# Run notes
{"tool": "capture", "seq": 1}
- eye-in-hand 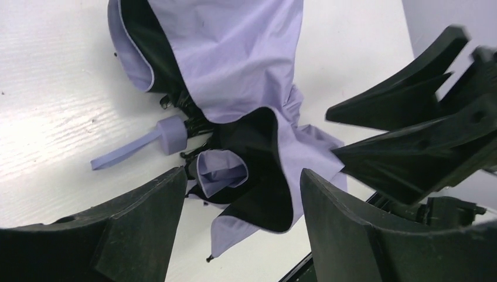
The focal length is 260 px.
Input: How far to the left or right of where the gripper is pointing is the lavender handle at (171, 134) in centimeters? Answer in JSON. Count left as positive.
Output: {"left_cm": 7.7}
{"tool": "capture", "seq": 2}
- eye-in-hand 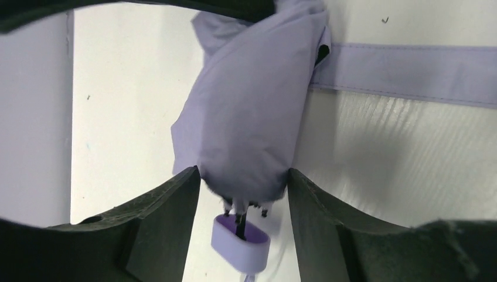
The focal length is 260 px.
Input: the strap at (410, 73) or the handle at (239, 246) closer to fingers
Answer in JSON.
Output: {"result": "handle"}
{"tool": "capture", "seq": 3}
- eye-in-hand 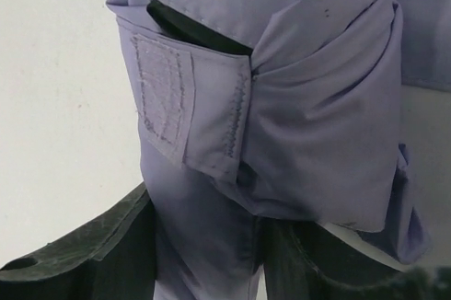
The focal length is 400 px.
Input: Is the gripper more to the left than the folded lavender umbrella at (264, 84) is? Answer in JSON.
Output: {"result": true}
